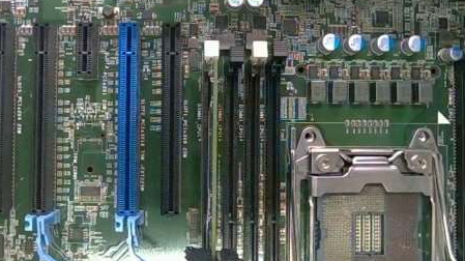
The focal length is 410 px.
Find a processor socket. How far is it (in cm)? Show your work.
Position in the image: (370, 220)
Endpoints: (287, 229), (450, 232)
Size in the image = √((450 − 287)² + (232 − 229)²) = 163 px
True size ≈ 8.0 cm
Distance from the camera = focal length × true size ÷ size in the image = 410 × 8.0 ÷ 163 = 20.1 cm
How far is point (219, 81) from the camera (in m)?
0.202
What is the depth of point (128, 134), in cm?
19.8
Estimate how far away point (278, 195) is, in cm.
20.0
